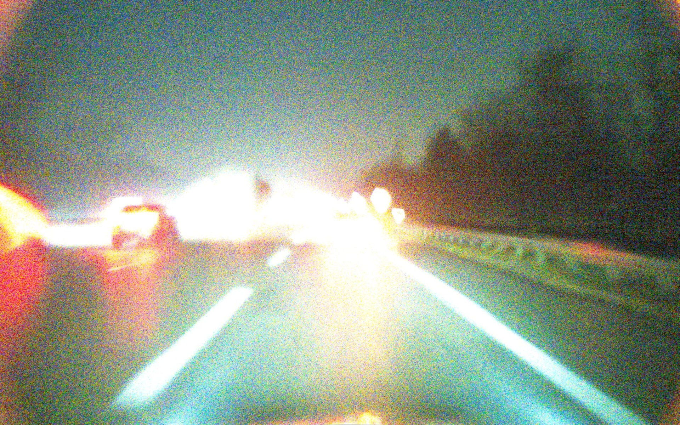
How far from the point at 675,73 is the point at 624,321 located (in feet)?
29.9

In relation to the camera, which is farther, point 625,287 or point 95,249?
point 95,249

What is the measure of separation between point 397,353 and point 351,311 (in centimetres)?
245

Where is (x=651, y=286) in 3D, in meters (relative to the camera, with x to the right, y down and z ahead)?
(5.80, 1.39, 10.83)

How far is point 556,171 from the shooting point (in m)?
21.8

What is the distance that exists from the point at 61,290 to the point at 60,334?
392 cm

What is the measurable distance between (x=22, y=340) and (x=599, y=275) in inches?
469

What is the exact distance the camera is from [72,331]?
23.4ft

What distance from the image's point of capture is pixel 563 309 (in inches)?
352

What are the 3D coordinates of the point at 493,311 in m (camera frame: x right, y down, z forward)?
(2.23, 1.47, 8.58)

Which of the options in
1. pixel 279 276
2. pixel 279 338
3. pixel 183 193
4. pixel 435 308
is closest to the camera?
pixel 279 338

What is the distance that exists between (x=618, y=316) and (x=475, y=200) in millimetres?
23675

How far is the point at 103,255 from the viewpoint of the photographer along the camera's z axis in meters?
18.4

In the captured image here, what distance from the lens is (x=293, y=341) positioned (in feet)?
22.1

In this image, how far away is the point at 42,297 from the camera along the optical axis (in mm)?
9633

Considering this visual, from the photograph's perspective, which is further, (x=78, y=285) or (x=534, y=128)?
(x=534, y=128)

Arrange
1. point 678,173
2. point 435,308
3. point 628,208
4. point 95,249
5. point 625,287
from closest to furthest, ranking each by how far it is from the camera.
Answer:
point 435,308 → point 625,287 → point 678,173 → point 628,208 → point 95,249

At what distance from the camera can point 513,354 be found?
6.37m

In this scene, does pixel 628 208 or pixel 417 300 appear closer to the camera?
pixel 417 300

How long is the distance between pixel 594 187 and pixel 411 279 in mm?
9804

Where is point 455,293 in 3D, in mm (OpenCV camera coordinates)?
(2045, 1500, 10607)

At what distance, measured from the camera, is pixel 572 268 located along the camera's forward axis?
14.6m

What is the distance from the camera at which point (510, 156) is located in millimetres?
30062
